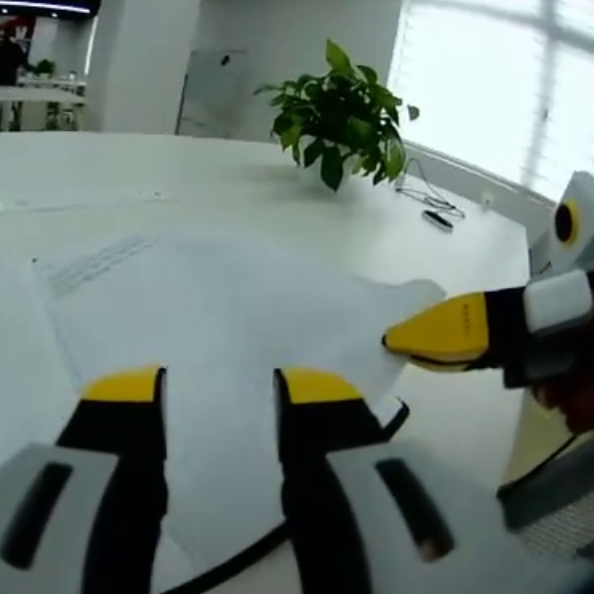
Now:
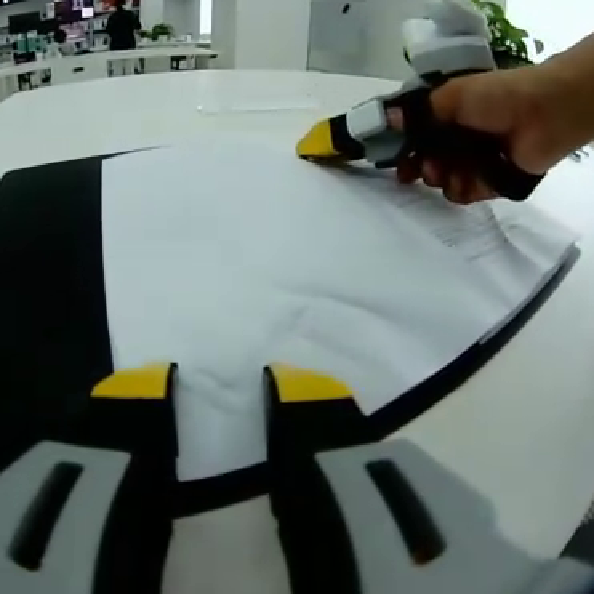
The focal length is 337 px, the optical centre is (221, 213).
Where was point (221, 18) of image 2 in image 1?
[99, 66]
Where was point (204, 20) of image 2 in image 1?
[87, 61]
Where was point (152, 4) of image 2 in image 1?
[45, 36]
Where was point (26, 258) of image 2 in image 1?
out of view
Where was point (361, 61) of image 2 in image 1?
[232, 119]
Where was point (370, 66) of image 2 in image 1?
[240, 126]
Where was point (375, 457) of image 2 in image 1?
on the gripper
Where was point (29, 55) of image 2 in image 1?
out of view
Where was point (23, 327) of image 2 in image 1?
out of view
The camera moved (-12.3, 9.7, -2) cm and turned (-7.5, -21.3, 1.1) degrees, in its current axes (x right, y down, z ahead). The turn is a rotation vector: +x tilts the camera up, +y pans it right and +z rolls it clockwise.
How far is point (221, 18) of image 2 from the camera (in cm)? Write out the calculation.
Same point in image 1: (99, 66)
Lens distortion: too large to triangulate
Depth ≈ 269.4 cm
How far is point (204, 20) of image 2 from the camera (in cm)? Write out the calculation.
Same point in image 1: (87, 61)
Lens distortion: too large to triangulate
Depth ≈ 606.9 cm
